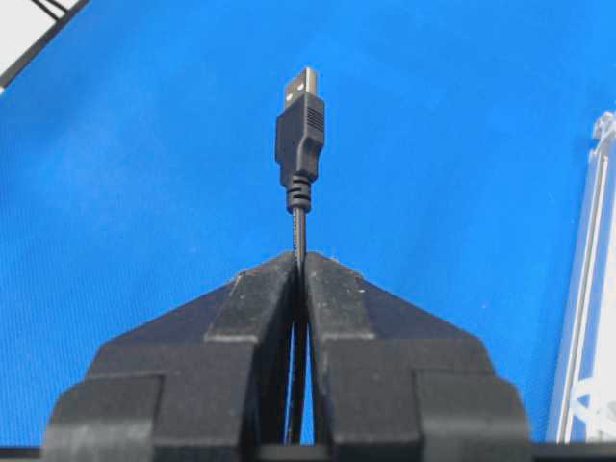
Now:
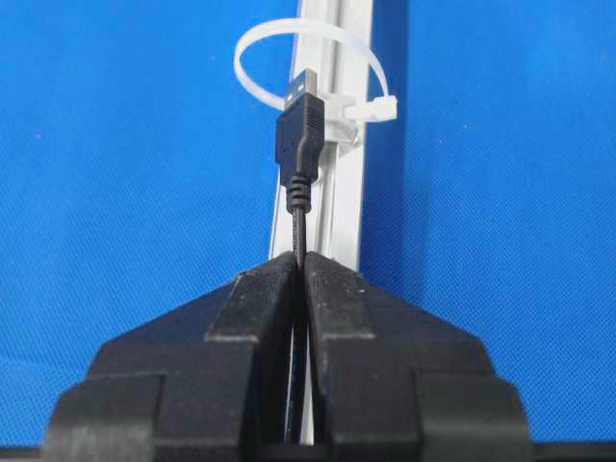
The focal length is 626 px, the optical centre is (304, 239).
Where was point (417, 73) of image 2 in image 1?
out of view
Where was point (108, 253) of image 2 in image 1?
out of view
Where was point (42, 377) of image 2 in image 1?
out of view
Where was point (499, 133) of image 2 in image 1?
out of view
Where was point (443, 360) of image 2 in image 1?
on the gripper
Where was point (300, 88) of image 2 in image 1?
moved
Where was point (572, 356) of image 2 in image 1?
out of view
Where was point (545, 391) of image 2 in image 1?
out of view
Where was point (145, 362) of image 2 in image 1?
on the gripper
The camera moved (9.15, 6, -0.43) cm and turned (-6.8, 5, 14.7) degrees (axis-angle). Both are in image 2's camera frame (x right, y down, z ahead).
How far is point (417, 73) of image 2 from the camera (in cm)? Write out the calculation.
Same point in image 1: out of view, so can't triangulate
Depth ≈ 28.1 cm
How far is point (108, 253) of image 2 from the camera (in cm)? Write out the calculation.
Same point in image 1: out of view, so can't triangulate
Depth ≈ 22.8 cm
